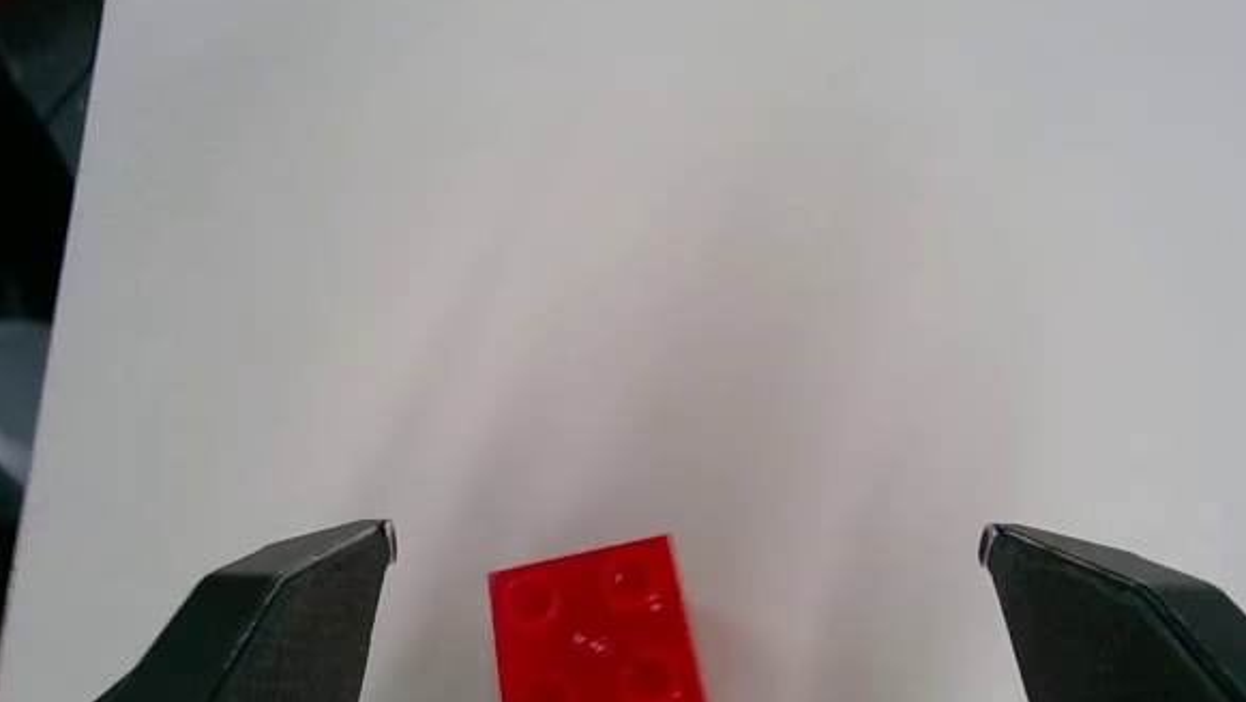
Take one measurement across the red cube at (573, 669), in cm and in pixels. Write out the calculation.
Actual size ≈ 3.0 cm
Edge pixels: (498, 686), (693, 642)
Size in pixels = √((693 − 498)² + (686 − 642)²) = 200 px
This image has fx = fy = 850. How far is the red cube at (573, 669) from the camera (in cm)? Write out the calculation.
Distance = focal length × actual size / size in pixels = 850 × 3.0 / 200 = 12.8 cm
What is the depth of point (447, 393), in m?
0.197
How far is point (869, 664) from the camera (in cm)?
15.1
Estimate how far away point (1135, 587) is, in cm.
7.4
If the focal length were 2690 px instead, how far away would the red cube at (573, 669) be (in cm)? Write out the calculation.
Distance = focal length × actual size / size in pixels = 2690 × 3.0 / 200 = 40.4 cm
